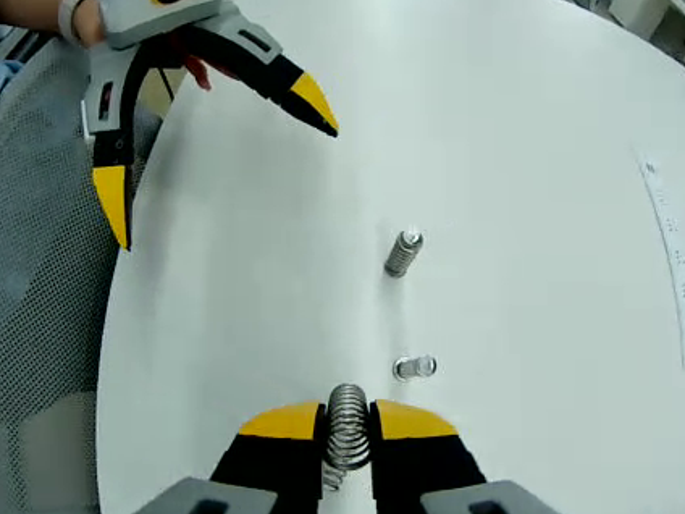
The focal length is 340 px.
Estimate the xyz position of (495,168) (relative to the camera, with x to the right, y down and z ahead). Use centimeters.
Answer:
(14.4, -8.2, 29.0)

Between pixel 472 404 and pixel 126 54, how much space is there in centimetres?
33.2

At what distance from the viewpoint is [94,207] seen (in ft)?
0.883

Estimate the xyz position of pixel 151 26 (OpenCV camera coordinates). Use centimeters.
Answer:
(-11.6, -13.6, 14.5)

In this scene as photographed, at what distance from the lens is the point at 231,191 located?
274 mm

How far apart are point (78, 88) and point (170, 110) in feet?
0.363

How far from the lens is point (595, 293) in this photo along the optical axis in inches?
9.80

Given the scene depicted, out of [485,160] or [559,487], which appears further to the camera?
[485,160]

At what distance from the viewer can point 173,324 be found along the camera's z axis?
0.234m

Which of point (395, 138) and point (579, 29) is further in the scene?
point (579, 29)

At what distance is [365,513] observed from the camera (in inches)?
7.51

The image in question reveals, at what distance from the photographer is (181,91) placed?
31.9 cm

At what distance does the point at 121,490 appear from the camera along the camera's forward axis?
18.2 cm

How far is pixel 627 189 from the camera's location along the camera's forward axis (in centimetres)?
29.1

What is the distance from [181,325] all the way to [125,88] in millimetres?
171

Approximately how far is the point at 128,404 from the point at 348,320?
188mm

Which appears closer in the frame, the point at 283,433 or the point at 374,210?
the point at 283,433

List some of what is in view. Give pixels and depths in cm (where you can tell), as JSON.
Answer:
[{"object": "mesh chair", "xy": [5, 298]}, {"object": "spring", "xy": [346, 443], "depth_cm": 9.3}]
